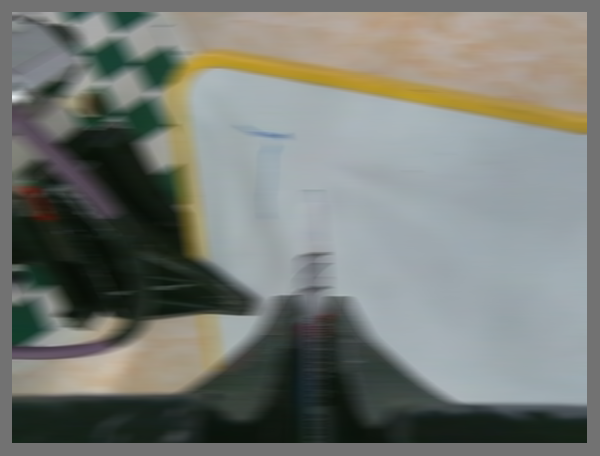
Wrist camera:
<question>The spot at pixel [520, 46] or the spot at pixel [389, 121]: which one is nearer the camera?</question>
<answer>the spot at pixel [389, 121]</answer>
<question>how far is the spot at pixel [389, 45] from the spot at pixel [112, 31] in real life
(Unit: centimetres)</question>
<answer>27.0 cm</answer>
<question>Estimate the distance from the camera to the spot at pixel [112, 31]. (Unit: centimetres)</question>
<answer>46.8 cm</answer>
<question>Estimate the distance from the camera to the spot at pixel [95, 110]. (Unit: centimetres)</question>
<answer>45.2 cm</answer>
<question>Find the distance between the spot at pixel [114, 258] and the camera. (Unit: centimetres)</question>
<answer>25.0 cm</answer>
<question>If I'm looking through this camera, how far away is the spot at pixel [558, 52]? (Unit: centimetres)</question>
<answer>39.7 cm</answer>
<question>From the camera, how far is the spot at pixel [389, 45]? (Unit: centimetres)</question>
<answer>42.3 cm</answer>
